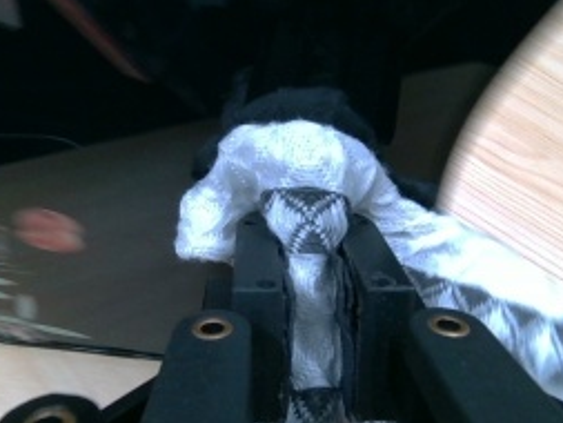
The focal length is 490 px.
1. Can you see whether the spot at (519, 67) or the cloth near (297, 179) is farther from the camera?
the spot at (519, 67)
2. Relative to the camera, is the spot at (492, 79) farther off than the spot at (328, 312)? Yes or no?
yes
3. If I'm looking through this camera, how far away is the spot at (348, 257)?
86 millimetres
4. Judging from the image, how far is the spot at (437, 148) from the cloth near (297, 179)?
161 millimetres
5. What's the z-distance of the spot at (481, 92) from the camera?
259 millimetres
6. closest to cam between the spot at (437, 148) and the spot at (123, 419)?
the spot at (123, 419)
